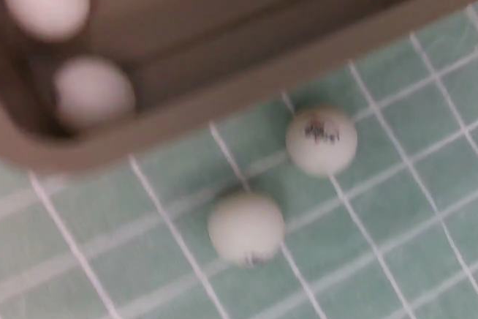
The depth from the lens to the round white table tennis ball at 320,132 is 14 in.
